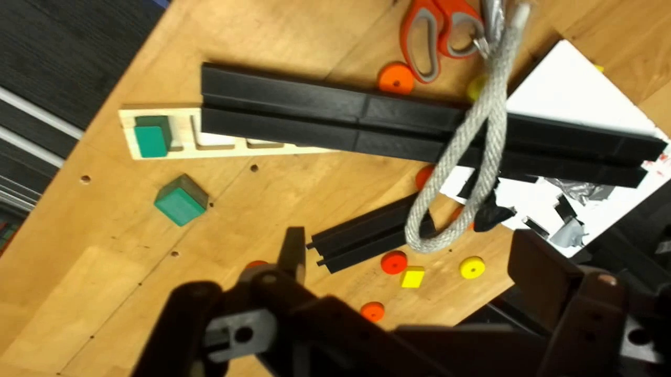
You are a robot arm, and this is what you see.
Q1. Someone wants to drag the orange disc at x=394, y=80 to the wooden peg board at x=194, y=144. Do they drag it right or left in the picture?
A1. Left.

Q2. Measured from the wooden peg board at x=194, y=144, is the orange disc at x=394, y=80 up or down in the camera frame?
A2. Up.

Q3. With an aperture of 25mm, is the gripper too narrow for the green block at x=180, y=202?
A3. Yes.

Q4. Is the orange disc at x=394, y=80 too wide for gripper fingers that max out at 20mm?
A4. Yes.

